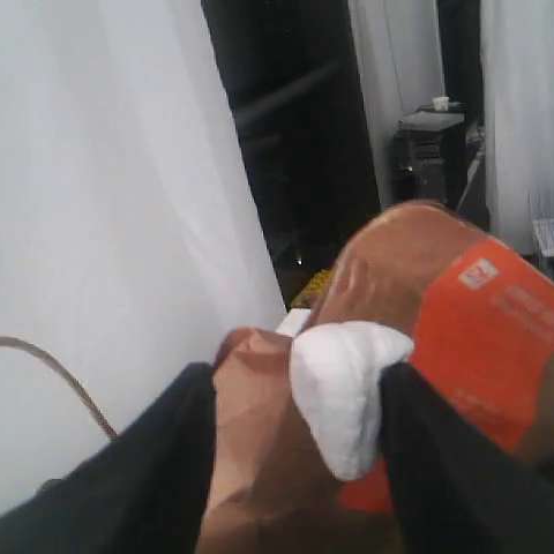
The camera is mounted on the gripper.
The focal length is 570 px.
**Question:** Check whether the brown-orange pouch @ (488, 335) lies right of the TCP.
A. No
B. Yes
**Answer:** B.

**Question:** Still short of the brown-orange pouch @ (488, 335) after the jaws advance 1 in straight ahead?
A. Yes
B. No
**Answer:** A.

